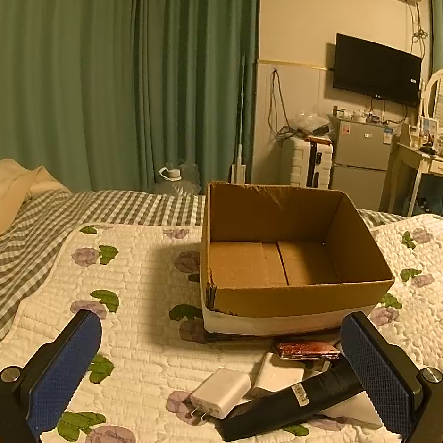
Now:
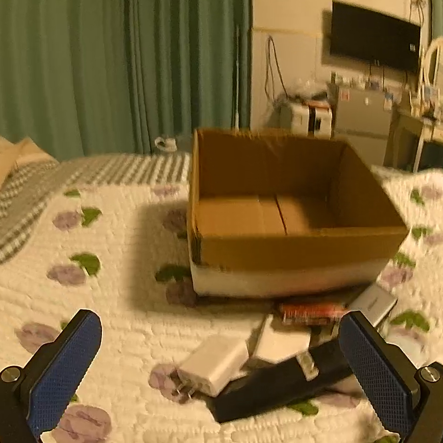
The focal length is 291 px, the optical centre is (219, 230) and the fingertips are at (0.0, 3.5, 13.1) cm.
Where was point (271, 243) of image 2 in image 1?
[275, 294]
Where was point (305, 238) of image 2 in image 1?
[303, 289]
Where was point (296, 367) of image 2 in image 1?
[291, 395]
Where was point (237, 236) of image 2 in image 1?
[245, 287]
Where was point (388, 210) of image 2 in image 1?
[378, 261]
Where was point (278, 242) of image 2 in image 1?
[280, 294]
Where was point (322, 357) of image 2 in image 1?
[314, 388]
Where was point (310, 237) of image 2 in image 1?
[307, 288]
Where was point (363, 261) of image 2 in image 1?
[353, 306]
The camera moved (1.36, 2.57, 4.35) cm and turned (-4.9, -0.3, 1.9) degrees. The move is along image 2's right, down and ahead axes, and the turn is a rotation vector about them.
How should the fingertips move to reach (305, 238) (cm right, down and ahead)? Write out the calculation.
Same point in image 1: (303, 289)
Lens distortion: too large to triangulate
Depth ≈ 22.9 cm
Right of the camera ≈ 7.0 cm
Down from the camera ≈ 0.7 cm
Offset = (right, down, depth) − fingertips = (7.0, 0.7, 22.9) − (0.0, 3.5, 13.1) = (7.0, -2.8, 9.8) cm
Is that point where the fingertips would close? no
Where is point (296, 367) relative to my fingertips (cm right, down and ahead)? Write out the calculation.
Same point in image 1: (291, 395)
Lens distortion: too large to triangulate
Depth ≈ 20.3 cm
Right of the camera ≈ 6.0 cm
Down from the camera ≈ 10.6 cm
Offset = (right, down, depth) − fingertips = (6.0, 10.6, 20.3) − (0.0, 3.5, 13.1) = (6.0, 7.1, 7.2) cm
Is that point where the fingertips would close? no
